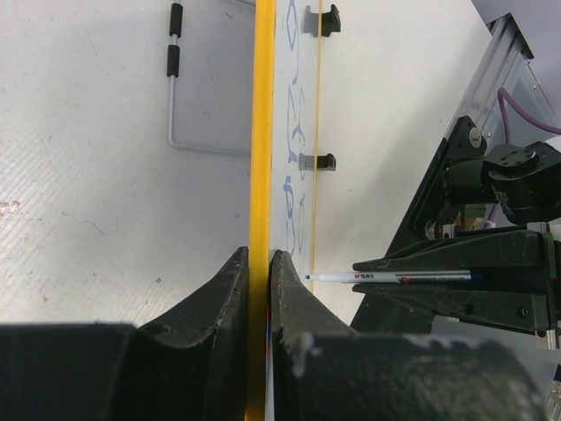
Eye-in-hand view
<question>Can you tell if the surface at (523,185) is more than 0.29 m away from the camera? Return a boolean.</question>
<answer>true</answer>
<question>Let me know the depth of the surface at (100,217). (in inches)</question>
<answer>The camera is separated from the surface at (100,217) by 12.0 in.</answer>
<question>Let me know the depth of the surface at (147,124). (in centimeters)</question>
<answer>From where the picture was taken, the surface at (147,124) is about 32.5 cm away.</answer>
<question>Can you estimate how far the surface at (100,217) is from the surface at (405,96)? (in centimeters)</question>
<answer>Measured in 3D, the distance from the surface at (405,96) to the surface at (100,217) is 39.4 cm.</answer>
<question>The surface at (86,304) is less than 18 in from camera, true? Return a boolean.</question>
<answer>true</answer>
